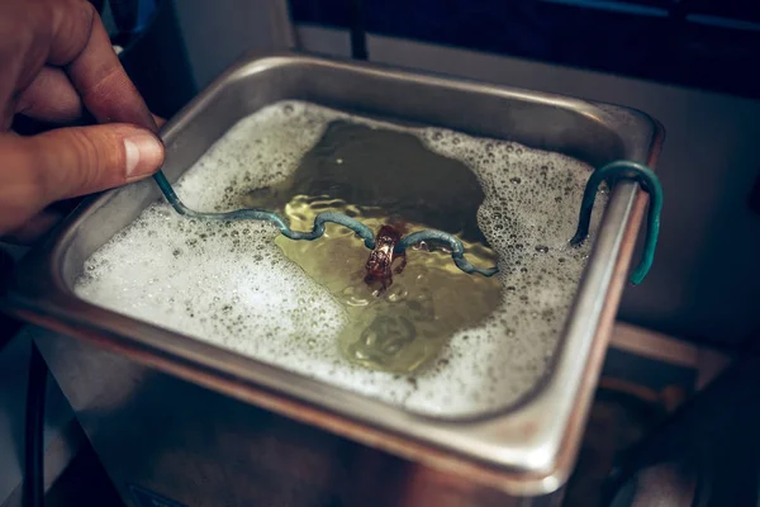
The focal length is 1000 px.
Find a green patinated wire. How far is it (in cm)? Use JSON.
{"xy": [450, 240], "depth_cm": 32.9}
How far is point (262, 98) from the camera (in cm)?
40.5
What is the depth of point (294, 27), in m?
0.443
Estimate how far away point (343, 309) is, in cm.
33.1
